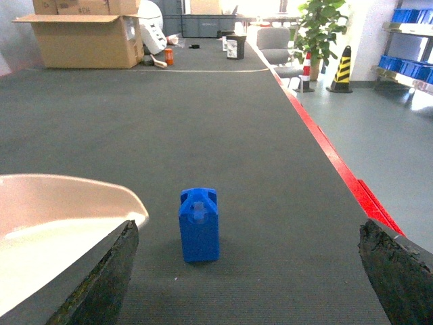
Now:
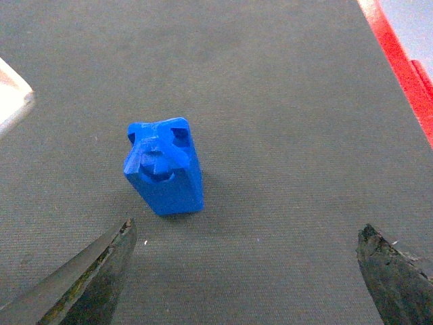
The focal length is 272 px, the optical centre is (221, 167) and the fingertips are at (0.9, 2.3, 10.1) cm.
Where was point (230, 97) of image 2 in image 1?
[237, 193]
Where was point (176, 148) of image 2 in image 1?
[211, 201]
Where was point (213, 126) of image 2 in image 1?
[225, 210]
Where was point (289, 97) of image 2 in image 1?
[278, 195]
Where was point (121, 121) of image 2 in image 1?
[160, 203]
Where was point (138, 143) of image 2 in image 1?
[190, 196]
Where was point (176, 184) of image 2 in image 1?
[208, 228]
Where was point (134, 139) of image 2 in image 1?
[184, 198]
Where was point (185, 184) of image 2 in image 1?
[213, 229]
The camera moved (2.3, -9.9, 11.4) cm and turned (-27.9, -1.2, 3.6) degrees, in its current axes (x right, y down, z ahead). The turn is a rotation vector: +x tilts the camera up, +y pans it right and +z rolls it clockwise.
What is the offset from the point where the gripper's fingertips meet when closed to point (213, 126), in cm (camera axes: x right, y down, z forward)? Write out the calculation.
In image 1: (225, 210)
Lens distortion: small
Corrected for the turn = (225, 210) rotated by (27.9, 1.2, -3.6) degrees = (230, 73)
Parallax in y = 73 - 126 = -53 px
Pixels from centre = 73 - 167 = -94 px
Depth = (focal length × move down - pixels from centre × move ahead) / parallax = (272 × (-9.9) - (-94) × 11.4) / (-53) = (-2692.8 - (-1071.6)) / (-53) = -1621.2 / (-53) = 30.6 cm
Right of the camera = (x - centre x) × depth / focal length = (213 - 221) × 30.6 / 272 = -0.9 cm
Down from the camera = (y - centre y) × depth / focal length = (126 - 167) × 30.6 / 272 = -4.6 cm
Offset = (right, down, depth) - fingertips = (-0.9, -4.6, 30.6) - (0.9, 2.3, 10.1) = (-1.8, -6.9, 20.5) cm
Between the fingers? no
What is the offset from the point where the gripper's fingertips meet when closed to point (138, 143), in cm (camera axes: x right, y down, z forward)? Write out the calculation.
In image 1: (190, 196)
Lens distortion: small
Corrected for the turn = (190, 196) rotated by (27.9, 1.2, -3.6) degrees = (192, 60)
Parallax in y = 60 - 143 = -83 px
Pixels from centre = 60 - 167 = -107 px
Depth = (focal length × move down - pixels from centre × move ahead) / parallax = (272 × (-9.9) - (-107) × 11.4) / (-83) = (-2692.8 - (-1219.8)) / (-83) = -1473 / (-83) = 17.7 cm
Right of the camera = (x - centre x) × depth / focal length = (138 - 221) × 17.7 / 272 = -5.4 cm
Down from the camera = (y - centre y) × depth / focal length = (143 - 167) × 17.7 / 272 = -1.6 cm
Offset = (right, down, depth) - fingertips = (-5.4, -1.6, 17.7) - (0.9, 2.3, 10.1) = (-6.3, -3.9, 7.6) cm
Between the fingers? no
